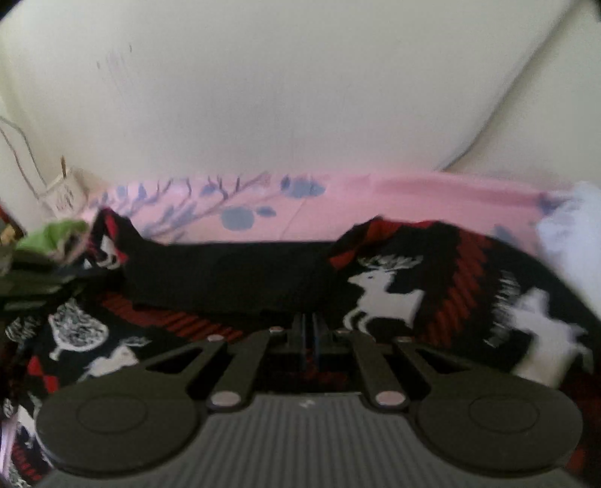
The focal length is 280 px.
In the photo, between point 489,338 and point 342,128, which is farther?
point 342,128

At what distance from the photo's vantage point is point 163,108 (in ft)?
0.825

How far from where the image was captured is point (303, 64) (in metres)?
0.188

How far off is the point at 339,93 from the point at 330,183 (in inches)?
3.11

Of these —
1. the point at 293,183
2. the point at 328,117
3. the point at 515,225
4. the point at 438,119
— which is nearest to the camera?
the point at 515,225

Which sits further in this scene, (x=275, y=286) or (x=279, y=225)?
(x=279, y=225)

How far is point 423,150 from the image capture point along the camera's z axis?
21.2 cm

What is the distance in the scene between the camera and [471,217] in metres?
0.180

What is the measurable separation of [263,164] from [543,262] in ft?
0.858

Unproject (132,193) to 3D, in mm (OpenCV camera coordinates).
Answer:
(-255, -89, 342)

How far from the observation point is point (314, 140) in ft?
0.798

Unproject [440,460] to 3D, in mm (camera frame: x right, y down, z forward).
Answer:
(23, 36, 36)

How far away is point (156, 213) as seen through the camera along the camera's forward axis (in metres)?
0.286

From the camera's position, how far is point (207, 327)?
0.169 metres

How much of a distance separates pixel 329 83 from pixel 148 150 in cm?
25.4

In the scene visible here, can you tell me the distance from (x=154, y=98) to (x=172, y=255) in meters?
0.186

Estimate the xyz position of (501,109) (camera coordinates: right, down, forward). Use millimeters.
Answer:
(149, -113, 160)

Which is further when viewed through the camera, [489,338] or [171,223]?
[171,223]

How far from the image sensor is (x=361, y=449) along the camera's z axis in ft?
0.137

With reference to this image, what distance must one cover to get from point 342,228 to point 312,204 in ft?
0.133

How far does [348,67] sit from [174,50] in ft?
0.545

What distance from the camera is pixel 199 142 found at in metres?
0.281

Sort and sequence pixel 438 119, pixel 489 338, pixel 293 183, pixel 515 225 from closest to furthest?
pixel 489 338 → pixel 515 225 → pixel 438 119 → pixel 293 183
